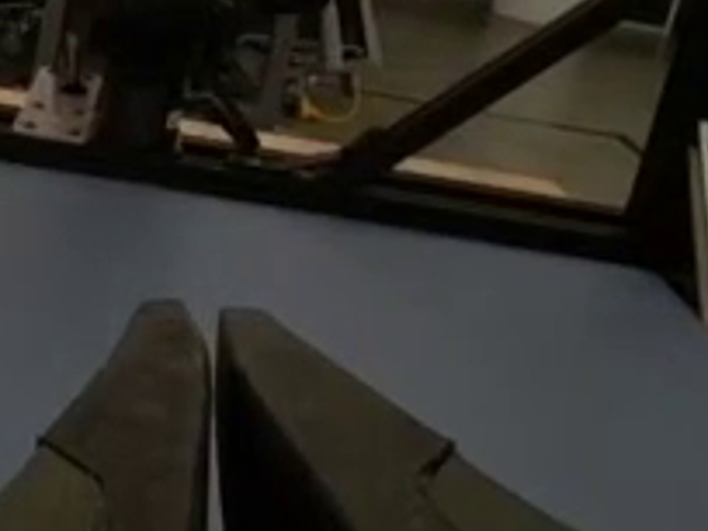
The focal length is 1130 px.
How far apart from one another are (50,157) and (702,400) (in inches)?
16.41

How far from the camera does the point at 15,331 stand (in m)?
0.514

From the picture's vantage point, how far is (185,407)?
82 millimetres

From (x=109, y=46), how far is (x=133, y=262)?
0.187 m

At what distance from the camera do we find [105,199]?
27.78 inches

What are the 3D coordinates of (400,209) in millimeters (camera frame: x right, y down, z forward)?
(29, -39, 801)

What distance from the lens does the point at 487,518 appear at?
0.070 meters

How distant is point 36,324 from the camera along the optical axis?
526 millimetres

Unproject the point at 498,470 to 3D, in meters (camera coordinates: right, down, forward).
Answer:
(0.058, 0.087, 0.514)

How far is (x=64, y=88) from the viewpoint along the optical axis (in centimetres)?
82.9

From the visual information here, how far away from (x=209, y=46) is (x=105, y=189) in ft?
0.382

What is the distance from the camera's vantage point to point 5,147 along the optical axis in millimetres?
729

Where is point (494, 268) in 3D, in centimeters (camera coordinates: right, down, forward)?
(8.5, 0.1, 75.5)

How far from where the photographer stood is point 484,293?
27.96 inches

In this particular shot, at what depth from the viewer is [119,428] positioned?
0.253 ft
